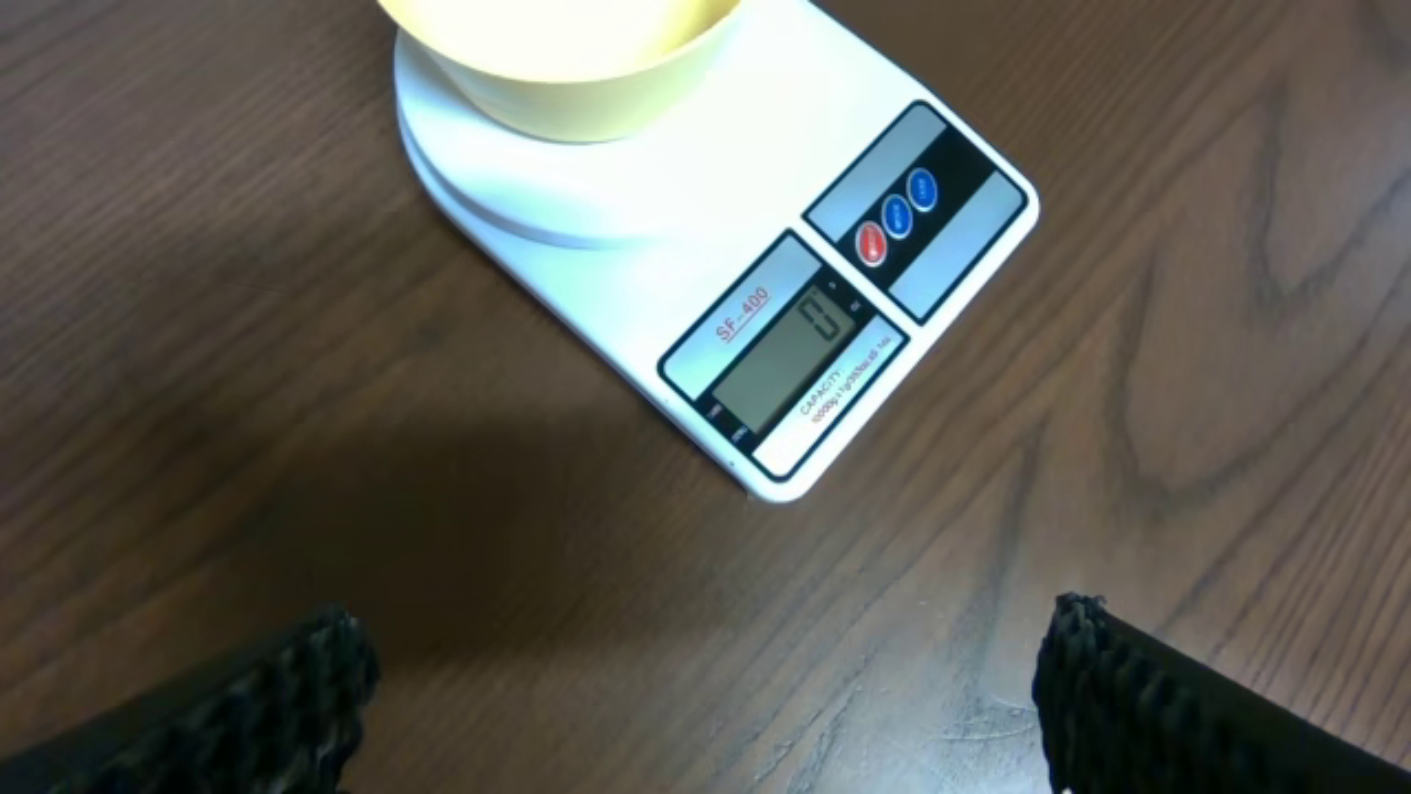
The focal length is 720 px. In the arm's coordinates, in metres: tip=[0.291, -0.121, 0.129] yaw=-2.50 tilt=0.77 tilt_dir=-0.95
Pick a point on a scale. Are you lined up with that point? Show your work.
Scale: pixel (761, 245)
Going straight down, the gripper lands at: (696, 639)
Error right in the image ≈ 0.018 m
Error up in the image ≈ 0.125 m
Image right, in the arm's axes = (cos(yaw), sin(yaw)) = (cos(-2.50), sin(-2.50)) = (-0.801, -0.598)
Image up, in the arm's axes = (-sin(yaw), cos(yaw)) = (0.598, -0.801)
Move = error right · image right + error up · image up = 0.018 · (-0.801, -0.598) + 0.125 · (0.598, -0.801) = (0.060, -0.111) m
Goal = tip + move = (0.291, -0.121) + (0.060, -0.111) = (0.351, -0.232) m
Length of the move = √(0.060² + (-0.111)²) = 0.126 m
Lined up (within 0.02 m)? 0.126 ≥ 0.02, so no
